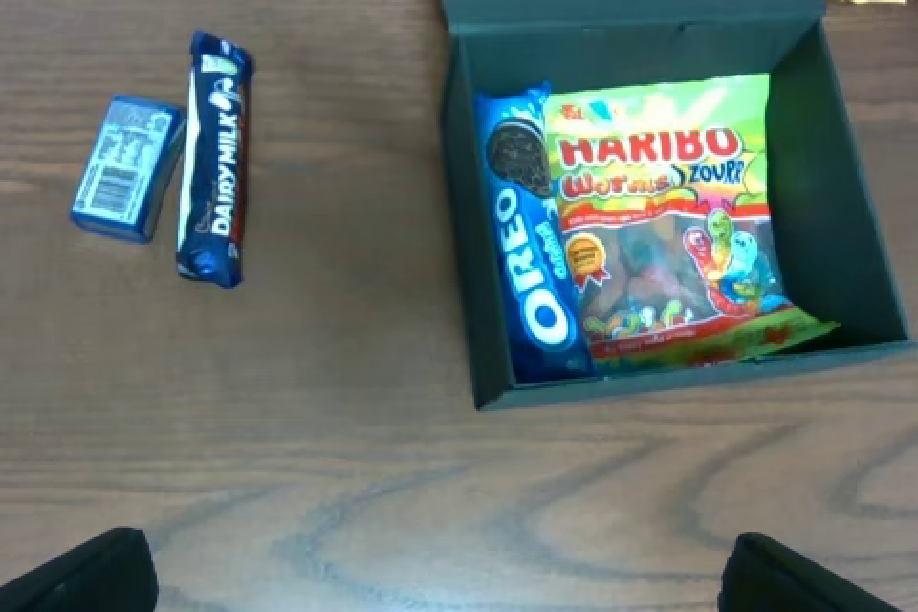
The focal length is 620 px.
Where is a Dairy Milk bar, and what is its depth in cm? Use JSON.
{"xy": [215, 161], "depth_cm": 33.9}
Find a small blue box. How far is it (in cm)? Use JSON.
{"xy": [129, 171], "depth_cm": 33.7}
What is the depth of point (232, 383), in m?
0.341
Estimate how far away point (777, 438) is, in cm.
35.7
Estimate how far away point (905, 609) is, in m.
0.343
